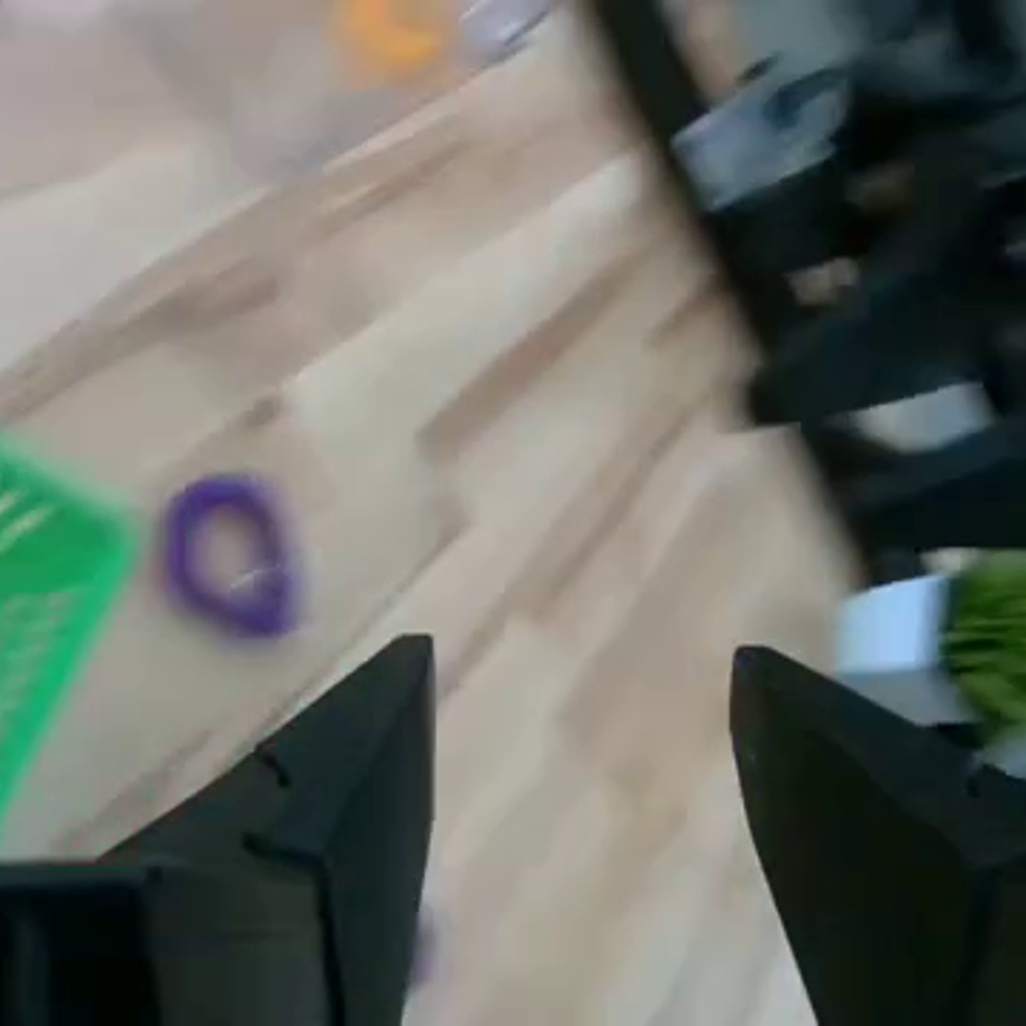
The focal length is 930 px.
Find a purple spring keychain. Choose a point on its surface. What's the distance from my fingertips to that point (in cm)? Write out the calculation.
Where the fingertips would meet: at (598, 683), depth ~ 11.0 cm
Purple spring keychain: at (249, 608), depth ~ 29.8 cm
Forward = object depth - fingertip depth = 29.8 - 11.0 = 18.8 cm
Right of the fingertips ~ -9.5 cm
Down from the fingertips ~ 0.9 cm
Straight-line distance = sqrt(forward**2 + right**2 + down**2) = sqrt(18.8**2 + (-9.5)**2 + 0.9**2) = 21.1 cm
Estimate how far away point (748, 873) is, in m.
0.474
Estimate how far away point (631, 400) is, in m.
0.480
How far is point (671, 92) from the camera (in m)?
0.550
